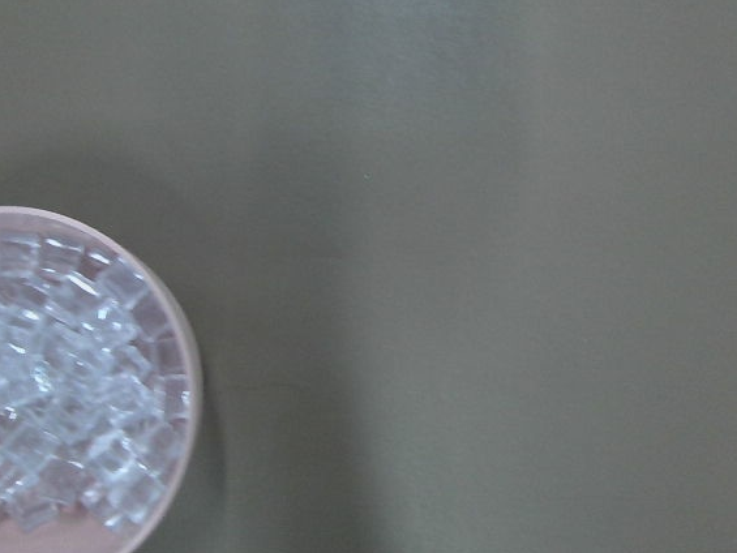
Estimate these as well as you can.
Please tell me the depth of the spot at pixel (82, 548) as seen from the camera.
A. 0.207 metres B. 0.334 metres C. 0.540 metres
B. 0.334 metres
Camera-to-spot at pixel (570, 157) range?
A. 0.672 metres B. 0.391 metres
B. 0.391 metres
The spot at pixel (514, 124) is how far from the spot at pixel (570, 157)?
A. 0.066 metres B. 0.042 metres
B. 0.042 metres
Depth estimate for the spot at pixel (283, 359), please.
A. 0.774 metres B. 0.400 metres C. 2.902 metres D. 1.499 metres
B. 0.400 metres
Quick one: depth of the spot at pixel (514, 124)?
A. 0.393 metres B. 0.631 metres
A. 0.393 metres
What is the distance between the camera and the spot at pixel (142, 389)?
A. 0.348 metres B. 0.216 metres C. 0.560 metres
A. 0.348 metres
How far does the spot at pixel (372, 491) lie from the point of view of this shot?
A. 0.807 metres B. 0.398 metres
B. 0.398 metres
